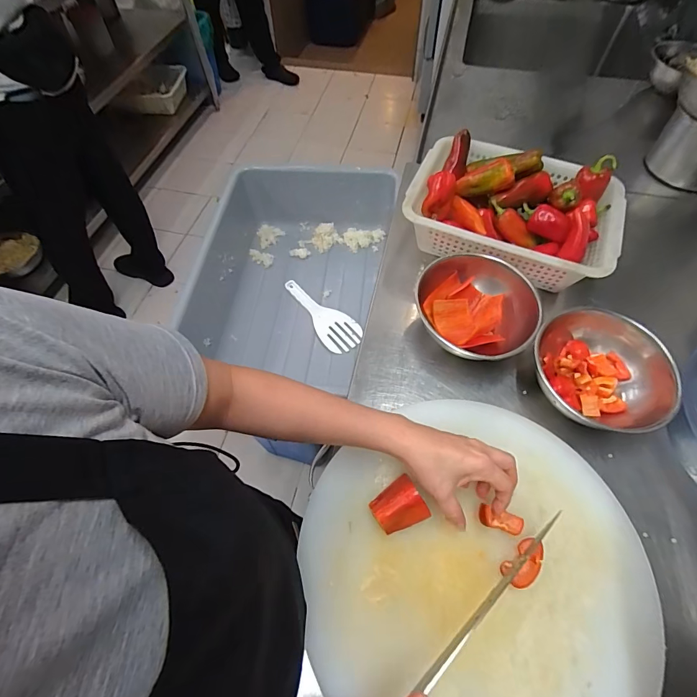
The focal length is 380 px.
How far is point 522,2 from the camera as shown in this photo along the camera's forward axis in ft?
4.19

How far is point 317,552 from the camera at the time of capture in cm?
41.1

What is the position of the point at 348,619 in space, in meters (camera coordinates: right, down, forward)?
(0.000, 0.271, 0.382)

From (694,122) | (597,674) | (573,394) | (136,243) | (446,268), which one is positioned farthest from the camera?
(136,243)

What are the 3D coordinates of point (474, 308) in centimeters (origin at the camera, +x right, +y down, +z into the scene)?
(19.4, -6.2, 58.6)

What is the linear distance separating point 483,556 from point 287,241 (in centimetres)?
86.4

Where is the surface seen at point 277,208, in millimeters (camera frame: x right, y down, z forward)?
(-187, -368, 1002)

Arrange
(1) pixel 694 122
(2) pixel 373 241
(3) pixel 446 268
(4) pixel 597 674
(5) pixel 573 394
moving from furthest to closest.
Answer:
(2) pixel 373 241, (1) pixel 694 122, (3) pixel 446 268, (5) pixel 573 394, (4) pixel 597 674

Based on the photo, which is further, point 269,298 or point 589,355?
point 269,298

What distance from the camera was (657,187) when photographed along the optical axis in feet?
2.65

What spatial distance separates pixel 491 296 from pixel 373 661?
474 mm

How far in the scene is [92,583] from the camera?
0.17 metres

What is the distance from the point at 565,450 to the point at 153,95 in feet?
7.79

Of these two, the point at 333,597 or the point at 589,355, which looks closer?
the point at 333,597

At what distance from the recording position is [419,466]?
0.39 m

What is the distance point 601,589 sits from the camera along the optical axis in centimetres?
40.3

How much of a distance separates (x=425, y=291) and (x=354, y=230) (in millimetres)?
515

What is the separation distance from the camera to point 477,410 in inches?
19.54

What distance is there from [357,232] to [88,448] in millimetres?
913

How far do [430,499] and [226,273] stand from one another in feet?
2.20

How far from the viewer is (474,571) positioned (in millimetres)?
407

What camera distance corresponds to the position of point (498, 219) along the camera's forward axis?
0.63m
